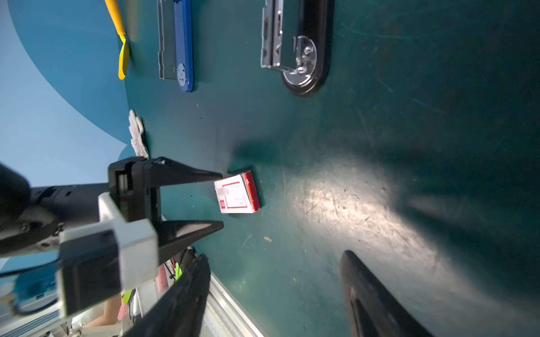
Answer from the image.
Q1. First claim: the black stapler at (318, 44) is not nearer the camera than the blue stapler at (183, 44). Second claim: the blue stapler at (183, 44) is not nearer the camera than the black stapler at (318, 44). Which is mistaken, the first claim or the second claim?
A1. The first claim.

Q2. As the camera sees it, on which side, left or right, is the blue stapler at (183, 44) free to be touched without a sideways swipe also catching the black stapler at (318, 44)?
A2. Left.

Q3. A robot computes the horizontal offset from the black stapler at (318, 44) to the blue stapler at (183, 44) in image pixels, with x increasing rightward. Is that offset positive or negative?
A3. Negative.

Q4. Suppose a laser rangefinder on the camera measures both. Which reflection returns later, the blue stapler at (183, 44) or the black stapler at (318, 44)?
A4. The blue stapler.

